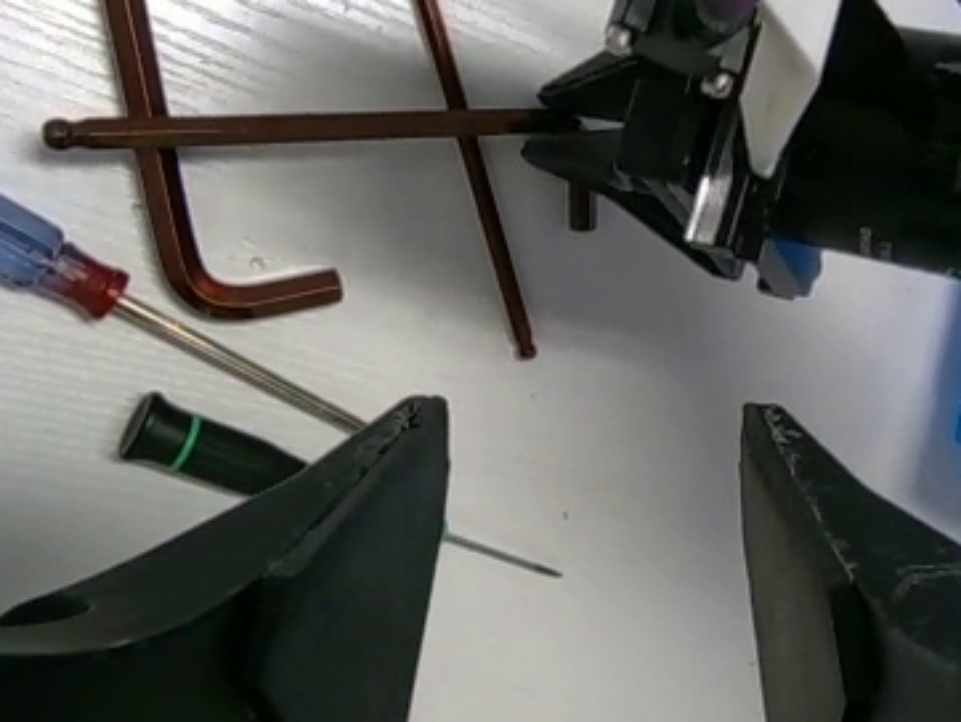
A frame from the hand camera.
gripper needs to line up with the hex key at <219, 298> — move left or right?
left
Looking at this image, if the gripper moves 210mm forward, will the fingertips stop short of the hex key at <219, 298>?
No.
